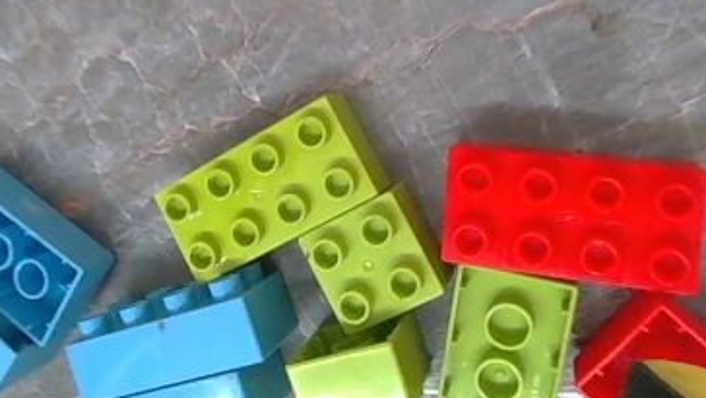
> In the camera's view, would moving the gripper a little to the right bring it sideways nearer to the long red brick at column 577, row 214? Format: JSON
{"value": "yes"}
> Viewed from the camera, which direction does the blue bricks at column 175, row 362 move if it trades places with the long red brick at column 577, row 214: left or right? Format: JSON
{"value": "right"}
